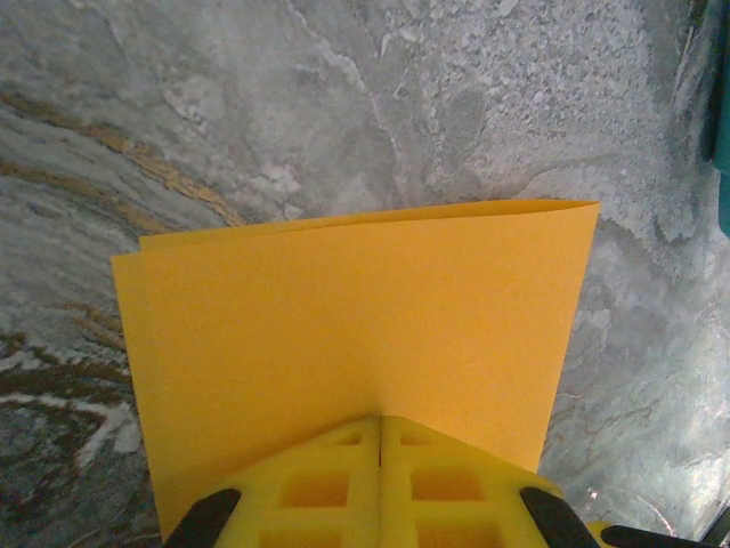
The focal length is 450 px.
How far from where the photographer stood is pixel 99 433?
2.40 inches

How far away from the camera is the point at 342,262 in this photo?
2.99 inches

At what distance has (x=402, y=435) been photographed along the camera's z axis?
0.08 metres

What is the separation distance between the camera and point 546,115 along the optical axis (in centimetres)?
10.1

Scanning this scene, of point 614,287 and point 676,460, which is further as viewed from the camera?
point 676,460

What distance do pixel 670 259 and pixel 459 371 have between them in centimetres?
11.8

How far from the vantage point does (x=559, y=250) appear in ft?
0.37

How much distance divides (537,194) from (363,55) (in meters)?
0.06

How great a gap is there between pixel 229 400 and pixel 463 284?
0.168 feet

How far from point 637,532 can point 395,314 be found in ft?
0.34

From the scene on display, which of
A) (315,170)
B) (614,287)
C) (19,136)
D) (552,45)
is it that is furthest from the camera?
(614,287)

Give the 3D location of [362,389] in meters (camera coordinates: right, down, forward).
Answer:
(-0.002, 0.022, 0.086)

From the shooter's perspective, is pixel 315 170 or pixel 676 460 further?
pixel 676 460

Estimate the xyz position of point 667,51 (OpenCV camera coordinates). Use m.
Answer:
(0.085, -0.063, 0.126)

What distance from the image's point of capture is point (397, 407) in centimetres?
9.3

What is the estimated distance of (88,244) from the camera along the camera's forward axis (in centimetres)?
5.4

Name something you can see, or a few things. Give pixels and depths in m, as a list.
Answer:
- sheet (354, 343): 0.082 m

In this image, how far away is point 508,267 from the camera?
10.1cm
